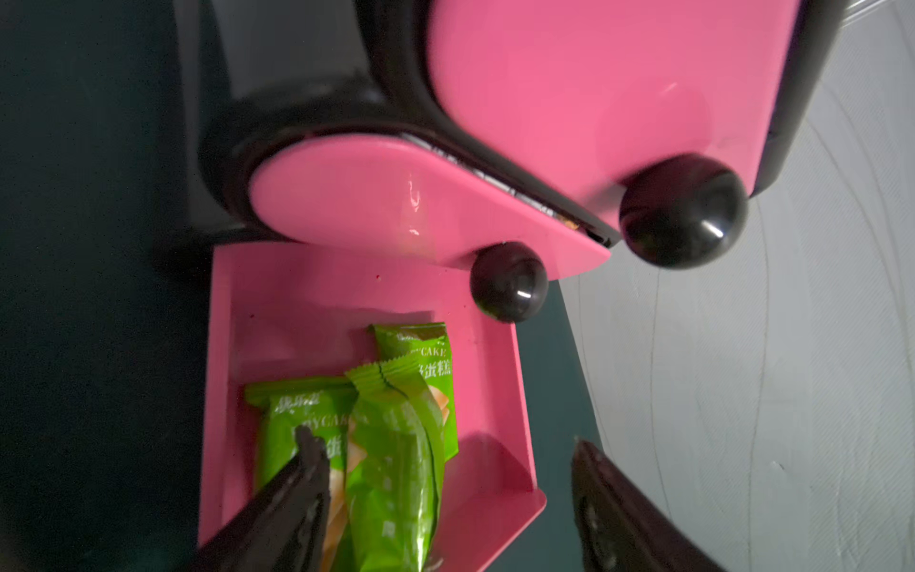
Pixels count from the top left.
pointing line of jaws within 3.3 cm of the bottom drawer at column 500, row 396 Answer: No.
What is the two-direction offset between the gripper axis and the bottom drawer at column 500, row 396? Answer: Right 3.1 cm, down 7.3 cm.
